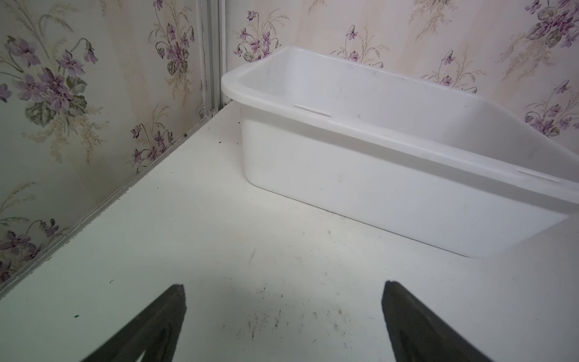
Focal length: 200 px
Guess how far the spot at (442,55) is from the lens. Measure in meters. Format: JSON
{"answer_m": 0.434}

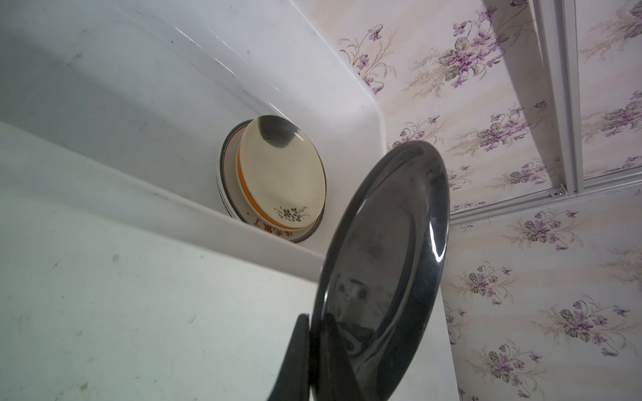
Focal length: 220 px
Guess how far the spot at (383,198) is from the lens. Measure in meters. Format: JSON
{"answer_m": 0.128}

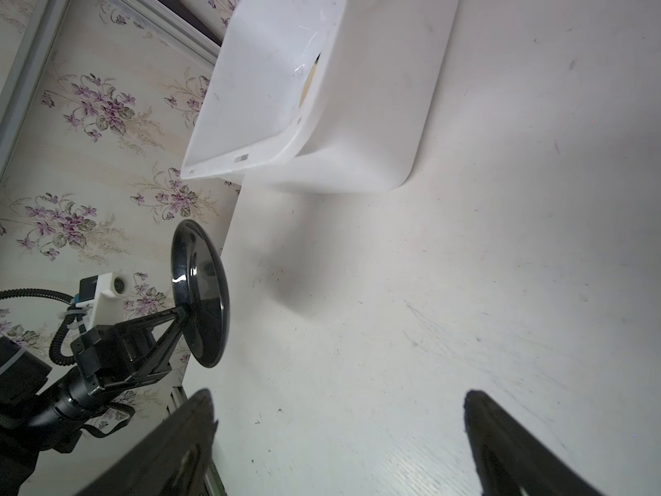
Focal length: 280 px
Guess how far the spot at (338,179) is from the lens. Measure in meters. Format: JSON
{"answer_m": 0.266}

